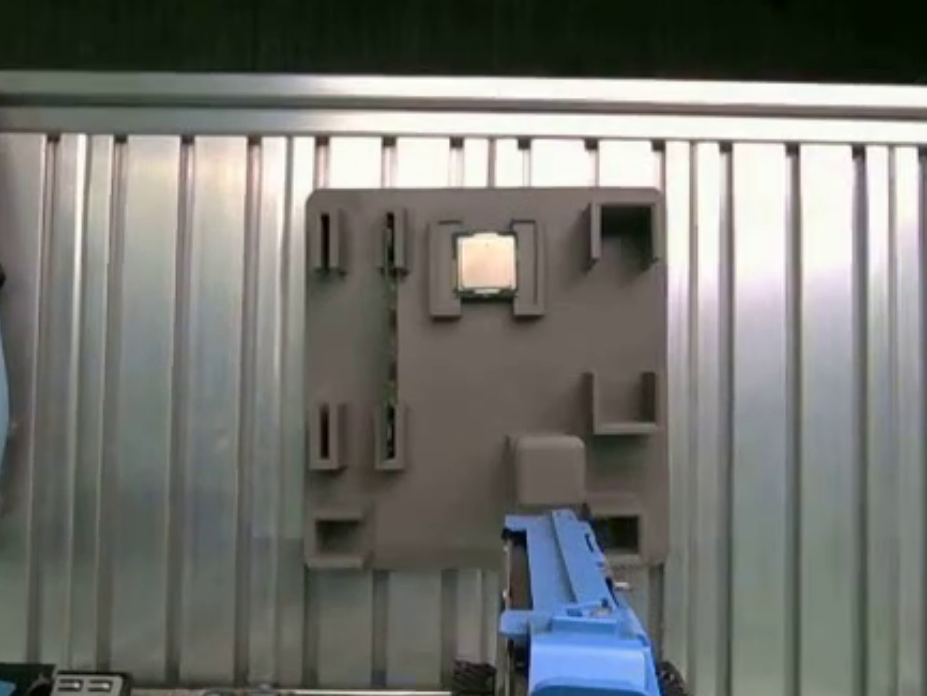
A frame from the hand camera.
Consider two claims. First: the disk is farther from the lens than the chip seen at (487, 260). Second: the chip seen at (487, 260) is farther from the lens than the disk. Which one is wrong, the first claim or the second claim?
The first claim
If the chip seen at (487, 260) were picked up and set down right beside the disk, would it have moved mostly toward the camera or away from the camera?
Toward the camera
